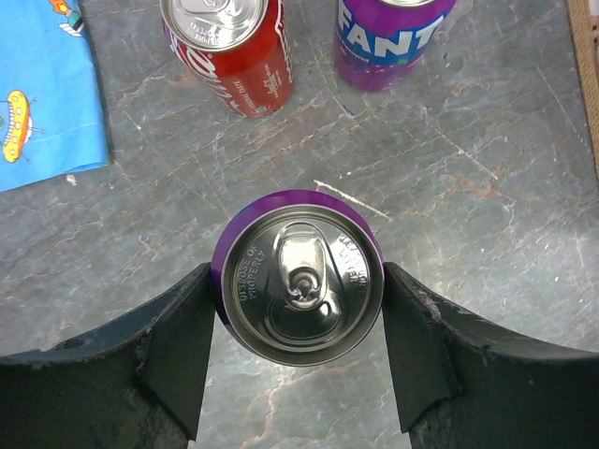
The additional distance from the camera to point [296, 26], beyond point [145, 308], is 7.4 in.
The additional distance from the camera to point [361, 296], beyond point [74, 343], is 1.9 in.
The additional distance from the camera to point [197, 210], beyond point [434, 386], is 8.2 in.
The depth of point [70, 79] is 11.2 in.
As the crow flies, point [197, 210] to point [361, 296] is 8.0 in.
